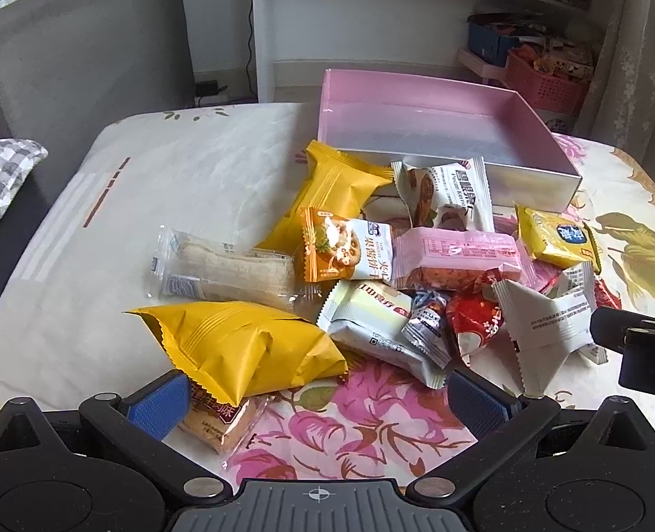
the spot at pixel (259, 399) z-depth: 8.7 inches
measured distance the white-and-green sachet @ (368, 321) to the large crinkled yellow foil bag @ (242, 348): 4.0 inches
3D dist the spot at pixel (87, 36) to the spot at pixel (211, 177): 16.0 inches
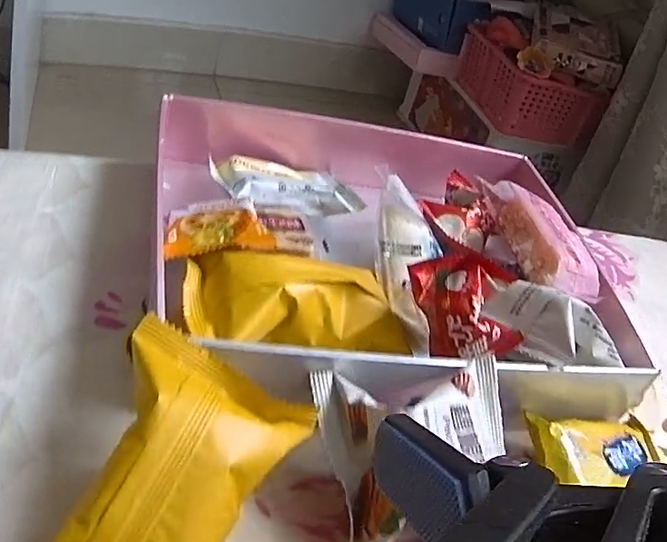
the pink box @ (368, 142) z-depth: 16.8 inches
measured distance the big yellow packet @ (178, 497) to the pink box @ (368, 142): 11.2 inches
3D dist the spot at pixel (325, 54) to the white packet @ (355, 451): 44.4 inches
